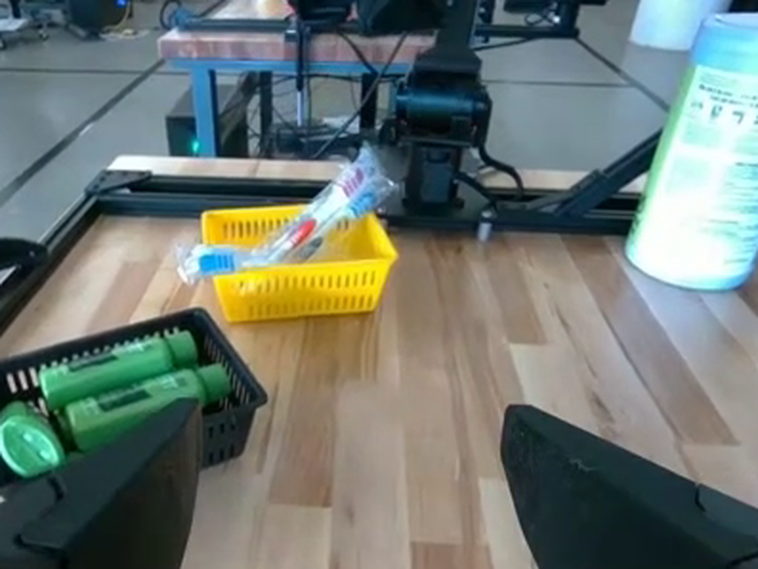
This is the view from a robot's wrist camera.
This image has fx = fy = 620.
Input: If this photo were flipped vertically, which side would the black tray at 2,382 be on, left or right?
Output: left
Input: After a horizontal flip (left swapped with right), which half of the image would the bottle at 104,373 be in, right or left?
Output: right
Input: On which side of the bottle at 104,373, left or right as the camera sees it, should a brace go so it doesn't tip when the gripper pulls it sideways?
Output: right
